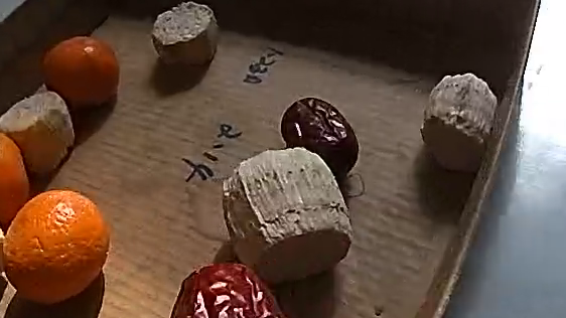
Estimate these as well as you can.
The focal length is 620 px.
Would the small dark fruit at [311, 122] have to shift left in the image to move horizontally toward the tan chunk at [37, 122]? yes
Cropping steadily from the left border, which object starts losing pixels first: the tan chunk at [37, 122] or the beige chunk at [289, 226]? the tan chunk
